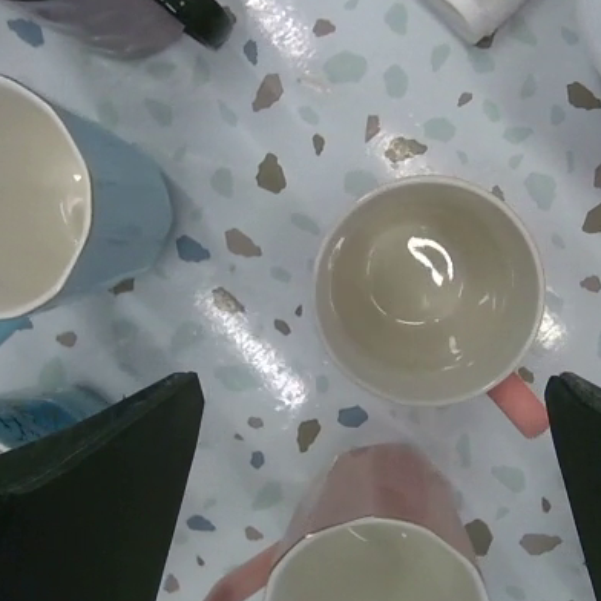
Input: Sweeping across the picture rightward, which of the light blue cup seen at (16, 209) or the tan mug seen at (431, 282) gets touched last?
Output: the tan mug
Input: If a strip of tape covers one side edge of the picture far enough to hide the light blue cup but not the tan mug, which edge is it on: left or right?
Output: left
